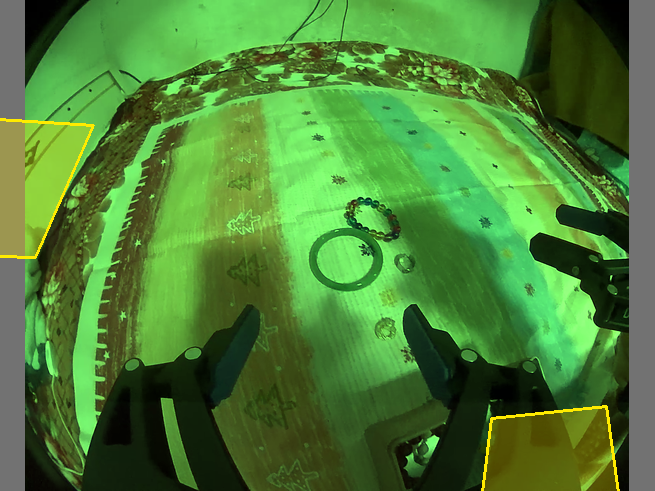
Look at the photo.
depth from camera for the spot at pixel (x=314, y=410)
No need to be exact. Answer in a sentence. In this image, the depth of the spot at pixel (x=314, y=410) is roughly 6 inches.
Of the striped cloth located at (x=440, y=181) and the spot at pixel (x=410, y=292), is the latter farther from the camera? no
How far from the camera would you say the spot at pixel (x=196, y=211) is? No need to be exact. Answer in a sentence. The depth at the spot at pixel (x=196, y=211) is 11 inches.
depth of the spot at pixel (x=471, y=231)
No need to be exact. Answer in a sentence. The spot at pixel (x=471, y=231) sits 11 inches from the camera.
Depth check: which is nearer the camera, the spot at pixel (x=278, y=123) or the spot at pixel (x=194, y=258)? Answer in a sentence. Of the spot at pixel (x=278, y=123) and the spot at pixel (x=194, y=258), nearest the camera position is the spot at pixel (x=194, y=258).
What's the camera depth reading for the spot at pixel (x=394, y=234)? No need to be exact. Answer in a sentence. The distance between the camera and the spot at pixel (x=394, y=234) comes out to 10 inches.
